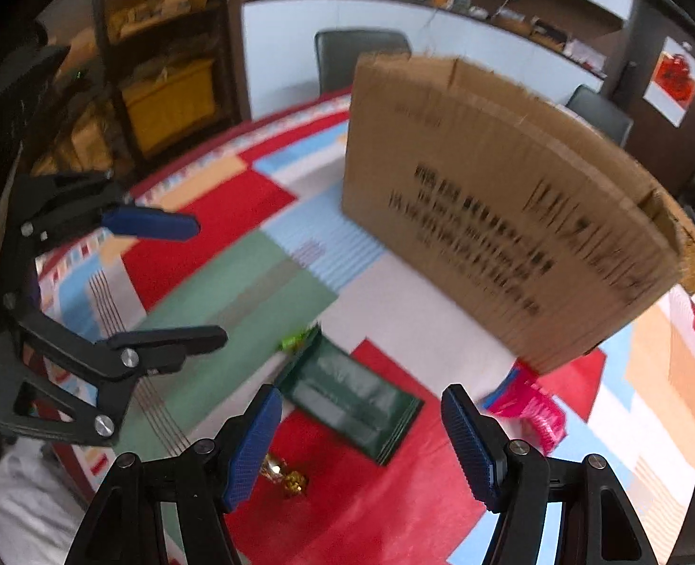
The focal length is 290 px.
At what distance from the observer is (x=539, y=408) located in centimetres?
15.0

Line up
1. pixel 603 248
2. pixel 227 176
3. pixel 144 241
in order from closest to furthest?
pixel 603 248, pixel 144 241, pixel 227 176

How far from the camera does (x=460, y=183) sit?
0.156m

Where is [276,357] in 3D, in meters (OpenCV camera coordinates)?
(-0.050, 0.052, 0.197)

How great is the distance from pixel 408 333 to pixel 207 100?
1.119m

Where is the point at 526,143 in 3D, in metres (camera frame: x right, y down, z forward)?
(0.084, -0.069, 0.110)

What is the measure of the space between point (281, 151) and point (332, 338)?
25.9 centimetres

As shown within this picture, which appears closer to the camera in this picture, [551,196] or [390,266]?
[551,196]

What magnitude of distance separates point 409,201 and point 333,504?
0.208 m

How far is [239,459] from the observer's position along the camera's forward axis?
0.069m

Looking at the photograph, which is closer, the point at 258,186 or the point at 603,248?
the point at 603,248

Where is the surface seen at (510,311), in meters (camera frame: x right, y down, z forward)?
(0.113, 0.019, 0.180)

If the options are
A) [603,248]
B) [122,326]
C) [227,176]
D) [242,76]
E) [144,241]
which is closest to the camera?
[603,248]

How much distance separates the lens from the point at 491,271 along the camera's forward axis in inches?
6.88

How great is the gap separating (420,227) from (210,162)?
11.29 inches

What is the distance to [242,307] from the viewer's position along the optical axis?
0.218 m

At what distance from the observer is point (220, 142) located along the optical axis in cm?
35.7

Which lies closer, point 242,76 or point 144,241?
point 144,241

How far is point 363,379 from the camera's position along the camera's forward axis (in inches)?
6.78

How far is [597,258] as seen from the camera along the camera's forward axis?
108mm

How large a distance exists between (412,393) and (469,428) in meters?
0.111

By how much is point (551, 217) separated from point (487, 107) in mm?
64

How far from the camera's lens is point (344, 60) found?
672 mm
